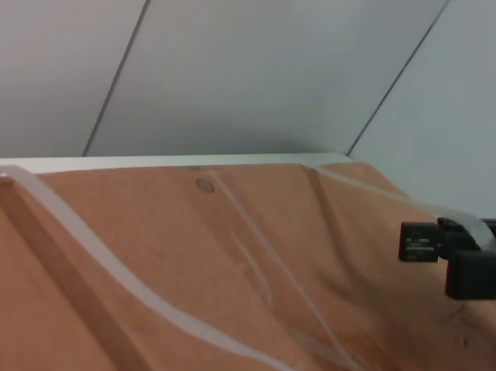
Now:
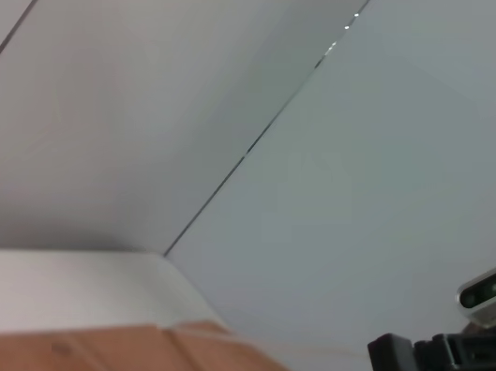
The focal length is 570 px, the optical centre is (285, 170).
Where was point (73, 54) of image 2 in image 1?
out of view
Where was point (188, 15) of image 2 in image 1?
out of view
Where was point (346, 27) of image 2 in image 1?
out of view
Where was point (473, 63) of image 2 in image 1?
out of view
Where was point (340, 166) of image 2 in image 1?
out of view
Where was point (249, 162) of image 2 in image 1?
[436, 42]
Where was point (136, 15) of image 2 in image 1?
out of view
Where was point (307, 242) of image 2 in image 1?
out of view
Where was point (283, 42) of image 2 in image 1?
out of view
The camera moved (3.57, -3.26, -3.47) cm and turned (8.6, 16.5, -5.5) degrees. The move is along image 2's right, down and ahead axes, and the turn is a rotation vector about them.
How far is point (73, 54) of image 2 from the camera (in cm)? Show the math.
Same point in image 1: out of view, so can't triangulate
Depth ~ 59.3 cm
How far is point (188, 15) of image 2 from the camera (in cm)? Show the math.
Same point in image 1: out of view, so can't triangulate
Depth ~ 65.7 cm
